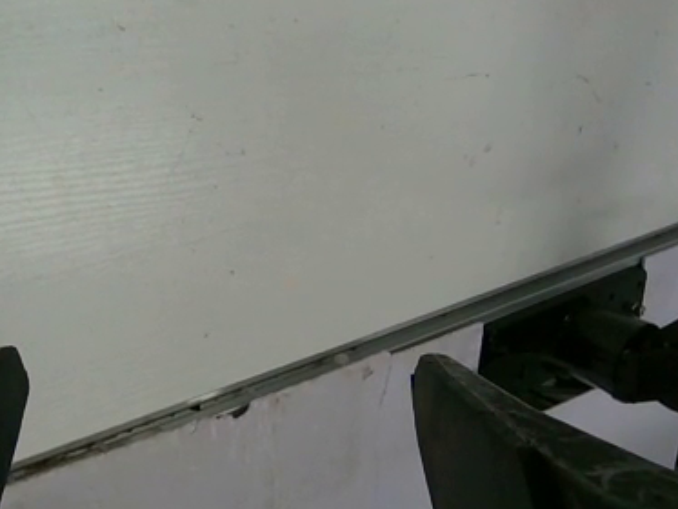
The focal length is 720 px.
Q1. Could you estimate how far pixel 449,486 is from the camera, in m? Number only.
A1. 0.126

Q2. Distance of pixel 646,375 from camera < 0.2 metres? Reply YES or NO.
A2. NO

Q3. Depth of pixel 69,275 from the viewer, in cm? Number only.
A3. 32.9

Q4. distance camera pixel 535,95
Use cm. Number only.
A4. 51.1

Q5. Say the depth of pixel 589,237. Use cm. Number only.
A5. 60.4

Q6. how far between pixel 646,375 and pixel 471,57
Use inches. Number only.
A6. 10.0

